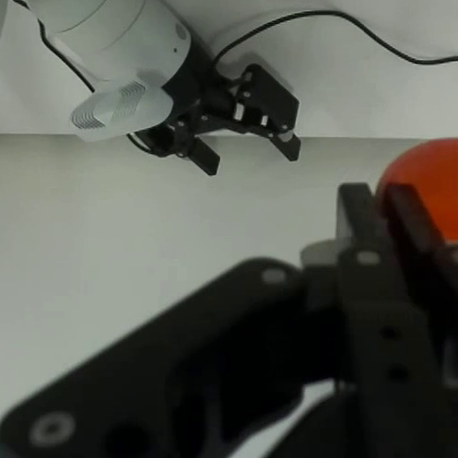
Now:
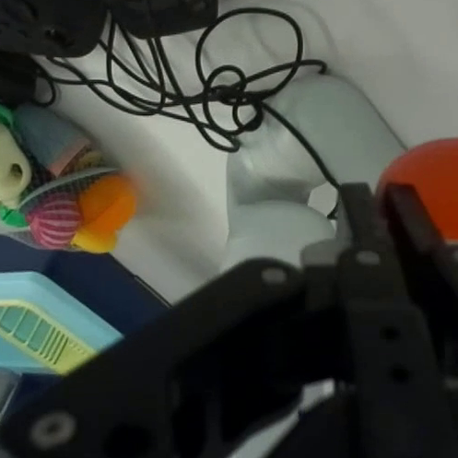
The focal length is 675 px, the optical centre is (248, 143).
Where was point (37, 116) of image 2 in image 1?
out of view
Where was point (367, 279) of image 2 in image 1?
on the gripper
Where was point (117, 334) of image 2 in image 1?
out of view
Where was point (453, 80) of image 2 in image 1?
out of view
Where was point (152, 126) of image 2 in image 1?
out of view
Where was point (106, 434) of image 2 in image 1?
on the gripper
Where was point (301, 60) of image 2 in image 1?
out of view
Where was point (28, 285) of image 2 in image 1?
out of view
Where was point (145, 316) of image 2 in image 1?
out of view
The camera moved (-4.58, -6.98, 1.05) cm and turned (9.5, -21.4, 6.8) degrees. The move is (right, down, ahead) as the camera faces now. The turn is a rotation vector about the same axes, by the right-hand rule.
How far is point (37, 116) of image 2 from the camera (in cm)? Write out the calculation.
In image 1: out of view, so can't triangulate
Depth by eye ≈ 59.3 cm
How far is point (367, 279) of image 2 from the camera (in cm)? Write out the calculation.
In image 1: it moves with the camera, so can't triangulate
Depth by eye ≈ 12.0 cm
